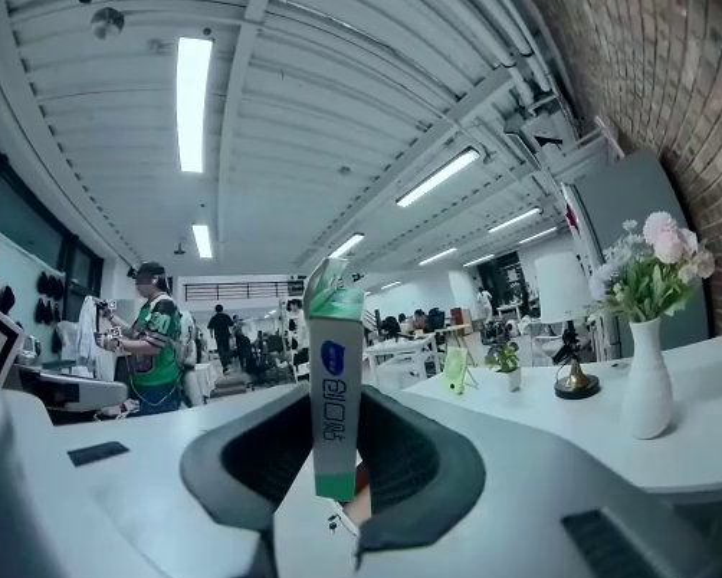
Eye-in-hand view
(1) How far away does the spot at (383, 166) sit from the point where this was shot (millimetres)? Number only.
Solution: 2565
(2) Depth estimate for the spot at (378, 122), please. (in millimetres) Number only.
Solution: 1879
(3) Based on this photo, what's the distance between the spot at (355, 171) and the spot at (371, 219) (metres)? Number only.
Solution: 1.392
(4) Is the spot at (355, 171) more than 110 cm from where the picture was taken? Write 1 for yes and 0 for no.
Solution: 1
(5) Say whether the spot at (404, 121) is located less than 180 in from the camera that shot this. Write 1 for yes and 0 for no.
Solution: 1
